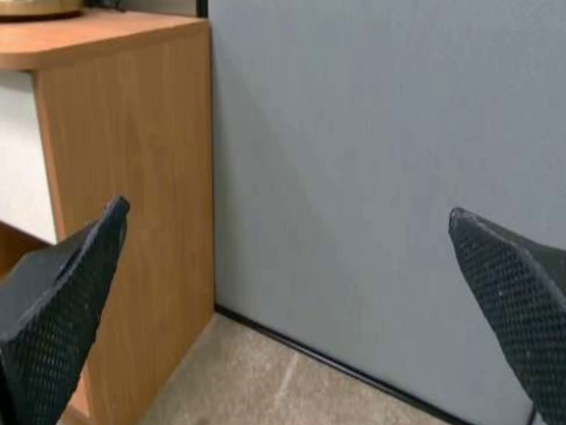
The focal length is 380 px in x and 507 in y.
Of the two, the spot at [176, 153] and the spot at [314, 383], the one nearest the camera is the spot at [176, 153].
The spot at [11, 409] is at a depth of 6.6 centimeters.
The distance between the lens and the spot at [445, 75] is 49.4 centimeters.
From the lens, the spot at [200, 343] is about 72.1 centimeters away.
